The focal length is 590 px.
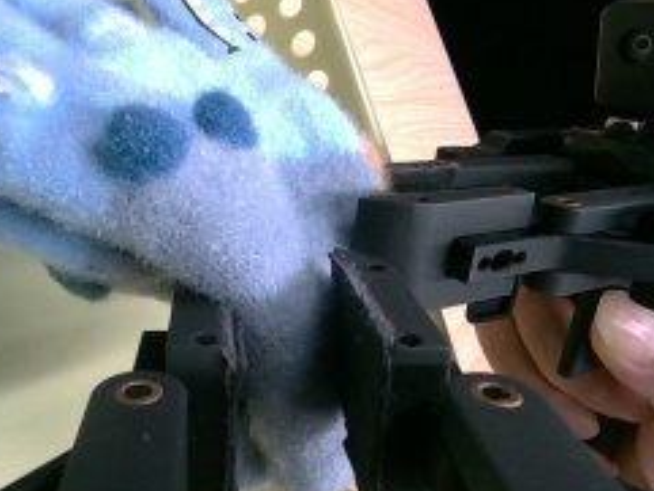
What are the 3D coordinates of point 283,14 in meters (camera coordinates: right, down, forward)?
(-0.016, -0.082, 0.212)

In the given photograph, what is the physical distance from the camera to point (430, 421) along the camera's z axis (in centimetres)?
6.7

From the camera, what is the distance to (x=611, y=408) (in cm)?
18.4

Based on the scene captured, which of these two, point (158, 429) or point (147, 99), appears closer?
point (158, 429)

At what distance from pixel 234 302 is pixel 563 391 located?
141 mm

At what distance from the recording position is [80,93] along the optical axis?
0.085m

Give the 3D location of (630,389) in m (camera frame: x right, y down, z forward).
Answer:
(0.080, 0.039, 0.171)

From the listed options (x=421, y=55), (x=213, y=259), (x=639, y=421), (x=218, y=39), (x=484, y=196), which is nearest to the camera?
(x=213, y=259)

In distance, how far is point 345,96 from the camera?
203mm

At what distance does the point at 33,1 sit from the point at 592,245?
0.121 m

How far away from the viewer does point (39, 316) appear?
16.5cm

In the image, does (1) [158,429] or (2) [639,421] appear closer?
(1) [158,429]

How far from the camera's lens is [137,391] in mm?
59

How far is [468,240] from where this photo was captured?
0.417ft

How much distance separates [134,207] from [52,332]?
0.107 metres

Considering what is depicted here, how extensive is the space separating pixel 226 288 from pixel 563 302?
13.6 centimetres

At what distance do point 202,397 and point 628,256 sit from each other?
0.108 meters

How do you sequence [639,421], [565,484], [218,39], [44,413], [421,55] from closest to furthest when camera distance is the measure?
1. [565,484]
2. [218,39]
3. [44,413]
4. [639,421]
5. [421,55]

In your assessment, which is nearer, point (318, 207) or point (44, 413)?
point (318, 207)

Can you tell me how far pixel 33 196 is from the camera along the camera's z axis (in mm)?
78

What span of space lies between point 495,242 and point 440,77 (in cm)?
52.6

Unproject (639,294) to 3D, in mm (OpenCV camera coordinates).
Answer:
(71, 12, 149)

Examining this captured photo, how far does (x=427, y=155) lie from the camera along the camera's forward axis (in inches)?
20.30
